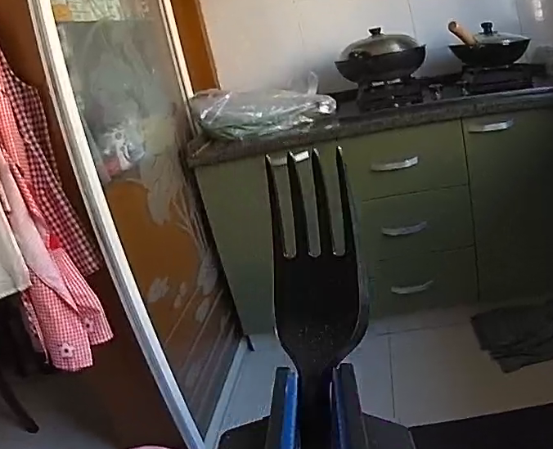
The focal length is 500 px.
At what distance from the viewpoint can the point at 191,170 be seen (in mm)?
1722

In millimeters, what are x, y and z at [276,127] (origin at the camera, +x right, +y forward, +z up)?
(-3, 1648, 322)

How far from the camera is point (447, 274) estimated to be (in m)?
1.658

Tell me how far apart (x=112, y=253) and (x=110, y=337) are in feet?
0.724

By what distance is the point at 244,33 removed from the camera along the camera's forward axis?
1977mm

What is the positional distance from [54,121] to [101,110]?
0.165 metres

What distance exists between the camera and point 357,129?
4.976ft

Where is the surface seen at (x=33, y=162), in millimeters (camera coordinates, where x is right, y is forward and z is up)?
(-570, 1085, 153)

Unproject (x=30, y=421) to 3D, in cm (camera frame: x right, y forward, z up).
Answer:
(-97.2, 169.2, -74.5)

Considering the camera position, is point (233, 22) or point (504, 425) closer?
point (504, 425)

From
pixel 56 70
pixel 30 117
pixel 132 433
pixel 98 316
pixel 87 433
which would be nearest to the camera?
pixel 56 70

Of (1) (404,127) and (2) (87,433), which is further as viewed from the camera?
(2) (87,433)

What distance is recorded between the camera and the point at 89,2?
3.927ft

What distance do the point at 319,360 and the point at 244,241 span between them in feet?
5.292

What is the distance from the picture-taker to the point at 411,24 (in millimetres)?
1856

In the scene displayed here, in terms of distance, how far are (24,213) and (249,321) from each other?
3.360ft

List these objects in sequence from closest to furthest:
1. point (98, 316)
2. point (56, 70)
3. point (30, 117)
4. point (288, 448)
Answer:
1. point (288, 448)
2. point (56, 70)
3. point (30, 117)
4. point (98, 316)

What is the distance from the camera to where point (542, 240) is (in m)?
1.545

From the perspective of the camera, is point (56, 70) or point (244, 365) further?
point (244, 365)

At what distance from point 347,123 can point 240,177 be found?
38.1 cm

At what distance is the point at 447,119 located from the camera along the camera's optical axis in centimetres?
145.5

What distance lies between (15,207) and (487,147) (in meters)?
1.331

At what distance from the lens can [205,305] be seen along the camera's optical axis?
1630 mm
